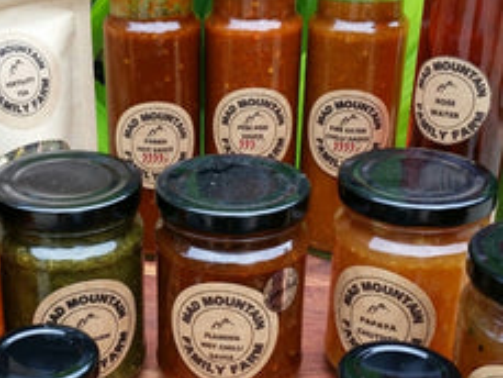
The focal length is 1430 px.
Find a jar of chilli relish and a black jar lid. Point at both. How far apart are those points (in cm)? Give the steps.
Jar of chilli relish: pixel (231, 275), depth ≈ 59.0 cm
Black jar lid: pixel (416, 187), depth ≈ 59.8 cm
Difference across the image ≈ 8.5 cm
Depth difference = 59.8 - 59.0 = 0.8 cm
Straight-line distance = √(difference across the image² + depth difference²) = √(8.5² + 0.8²) = 8.5 cm
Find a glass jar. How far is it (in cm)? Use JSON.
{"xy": [352, 71], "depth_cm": 69.9}
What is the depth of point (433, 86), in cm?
67.6
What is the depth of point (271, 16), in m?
0.693
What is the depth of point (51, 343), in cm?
57.3
